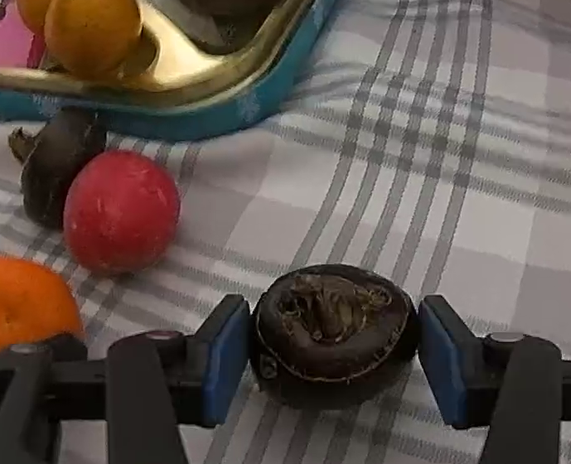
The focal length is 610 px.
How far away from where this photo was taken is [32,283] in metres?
0.177

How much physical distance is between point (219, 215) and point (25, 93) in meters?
0.104

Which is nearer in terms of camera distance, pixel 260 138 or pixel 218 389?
pixel 218 389

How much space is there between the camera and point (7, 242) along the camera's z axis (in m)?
0.225

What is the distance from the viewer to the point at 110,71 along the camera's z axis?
8.93 inches

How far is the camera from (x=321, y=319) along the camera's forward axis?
130 millimetres

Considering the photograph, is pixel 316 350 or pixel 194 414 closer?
pixel 194 414

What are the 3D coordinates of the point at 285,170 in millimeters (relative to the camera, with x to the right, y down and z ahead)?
(0, -23, 228)

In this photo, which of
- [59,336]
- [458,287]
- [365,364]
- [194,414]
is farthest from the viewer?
[458,287]

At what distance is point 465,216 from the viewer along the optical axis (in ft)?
0.682

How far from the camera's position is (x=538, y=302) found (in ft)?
0.606

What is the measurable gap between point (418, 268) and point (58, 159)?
13.0 centimetres

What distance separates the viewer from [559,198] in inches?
8.09

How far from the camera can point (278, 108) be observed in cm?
24.5

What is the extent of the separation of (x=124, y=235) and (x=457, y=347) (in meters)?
0.125

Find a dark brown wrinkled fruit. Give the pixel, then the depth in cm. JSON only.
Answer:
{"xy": [334, 336], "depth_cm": 12.8}

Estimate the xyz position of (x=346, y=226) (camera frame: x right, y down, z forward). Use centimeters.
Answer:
(2.1, -0.2, 21.2)

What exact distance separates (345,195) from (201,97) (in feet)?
0.211
